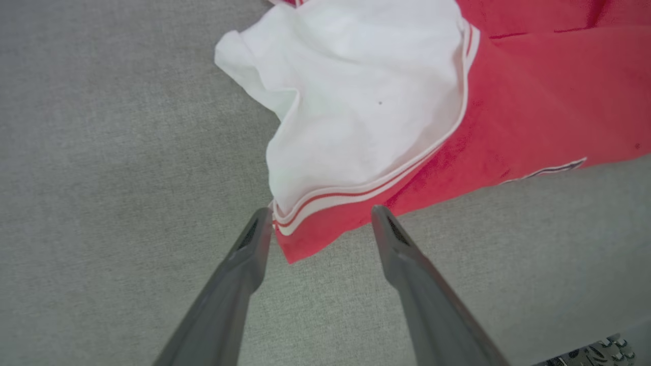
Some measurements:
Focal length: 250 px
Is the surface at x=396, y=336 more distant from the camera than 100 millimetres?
Yes.
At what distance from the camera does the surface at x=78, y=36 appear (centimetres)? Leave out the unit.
16.0
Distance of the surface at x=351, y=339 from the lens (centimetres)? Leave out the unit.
19.1
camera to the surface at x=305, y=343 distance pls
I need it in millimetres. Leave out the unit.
188
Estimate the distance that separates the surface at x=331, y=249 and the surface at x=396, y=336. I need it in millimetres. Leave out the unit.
91
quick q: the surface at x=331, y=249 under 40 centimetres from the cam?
Yes.
